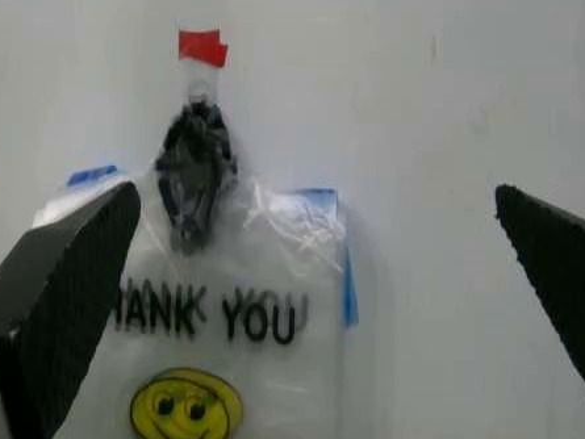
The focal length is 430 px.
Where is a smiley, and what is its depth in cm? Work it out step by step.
Pixel: (186, 410)
Endpoints: (130, 412), (242, 412)
Apparent size = 242 − 130 = 112 px
Physical size ≈ 12.1 cm
Distance = focal length × physical size / apparent size = 430 × 12.1 / 112 = 46.5 cm
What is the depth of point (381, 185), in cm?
46.1
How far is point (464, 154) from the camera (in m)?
0.449
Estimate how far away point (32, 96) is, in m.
0.525
